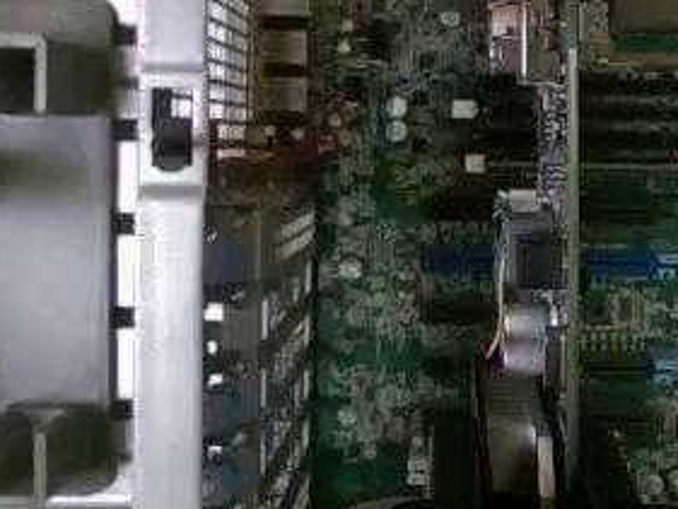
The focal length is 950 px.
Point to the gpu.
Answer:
(553,174)

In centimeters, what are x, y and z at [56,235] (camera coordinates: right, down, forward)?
(-11.6, -0.9, 41.1)

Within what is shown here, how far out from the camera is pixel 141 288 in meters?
0.23

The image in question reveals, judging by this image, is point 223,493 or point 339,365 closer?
point 223,493

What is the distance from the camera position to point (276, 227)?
296 millimetres

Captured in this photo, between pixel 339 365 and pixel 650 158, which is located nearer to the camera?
pixel 650 158

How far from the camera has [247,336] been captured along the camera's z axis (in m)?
0.28

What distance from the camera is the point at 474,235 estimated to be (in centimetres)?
37.2

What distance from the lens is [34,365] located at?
41.8 cm

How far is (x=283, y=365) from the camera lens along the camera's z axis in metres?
0.32

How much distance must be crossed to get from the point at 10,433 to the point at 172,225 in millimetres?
200

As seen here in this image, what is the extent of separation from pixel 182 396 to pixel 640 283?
8.03 inches

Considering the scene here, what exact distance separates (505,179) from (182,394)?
176mm

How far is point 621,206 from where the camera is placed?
363 millimetres

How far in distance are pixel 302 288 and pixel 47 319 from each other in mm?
126

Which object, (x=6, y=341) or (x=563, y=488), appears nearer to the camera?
(x=563, y=488)

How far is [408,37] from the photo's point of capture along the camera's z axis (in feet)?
1.20

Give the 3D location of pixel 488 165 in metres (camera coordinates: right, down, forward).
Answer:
(0.056, -0.034, 0.354)
